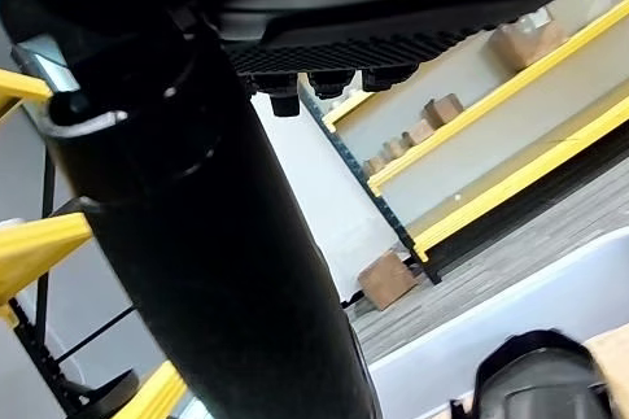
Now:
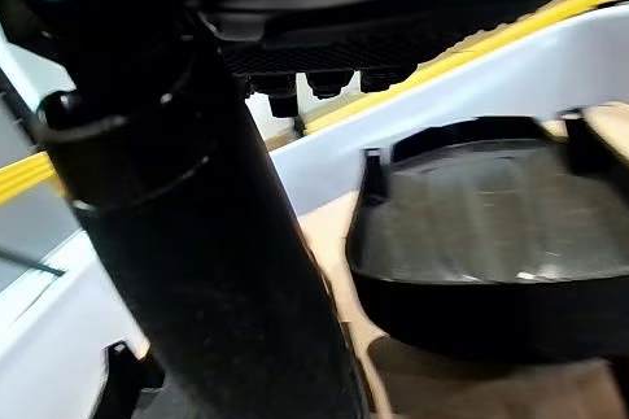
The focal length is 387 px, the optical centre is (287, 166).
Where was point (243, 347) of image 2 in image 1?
on the gripper
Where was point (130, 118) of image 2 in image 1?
on the gripper
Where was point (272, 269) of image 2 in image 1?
on the gripper
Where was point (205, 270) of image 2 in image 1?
on the gripper
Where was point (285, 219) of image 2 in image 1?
on the gripper
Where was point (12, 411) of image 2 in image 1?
out of view
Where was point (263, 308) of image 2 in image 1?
on the gripper
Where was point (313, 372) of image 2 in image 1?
on the gripper
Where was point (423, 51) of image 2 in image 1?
on the gripper
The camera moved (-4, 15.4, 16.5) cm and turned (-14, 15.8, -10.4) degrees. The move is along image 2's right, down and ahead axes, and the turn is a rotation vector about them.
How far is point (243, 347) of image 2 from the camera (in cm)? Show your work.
Same point in image 1: it moves with the camera, so can't triangulate
Depth ≈ 6.3 cm
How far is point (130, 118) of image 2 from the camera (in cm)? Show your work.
Same point in image 1: it moves with the camera, so can't triangulate
Depth ≈ 5.0 cm
